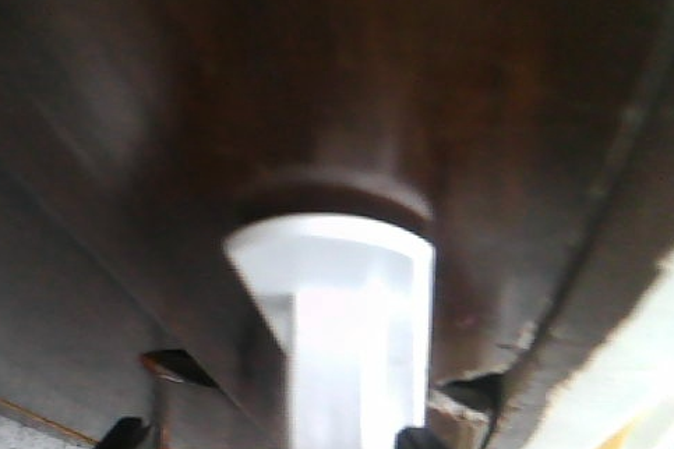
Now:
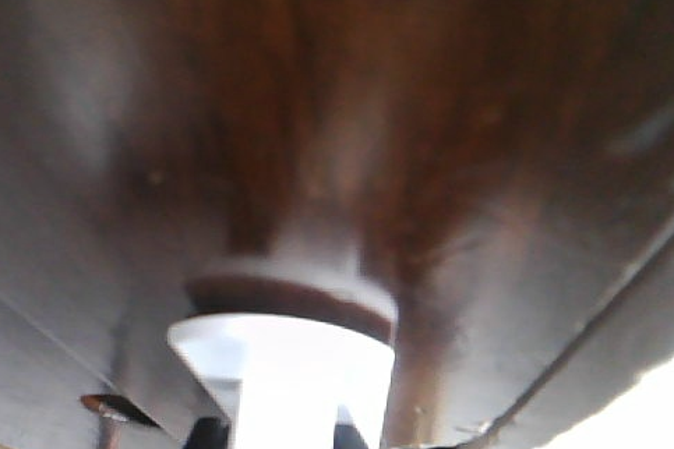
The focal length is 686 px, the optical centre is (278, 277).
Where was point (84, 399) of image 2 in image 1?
[143, 358]
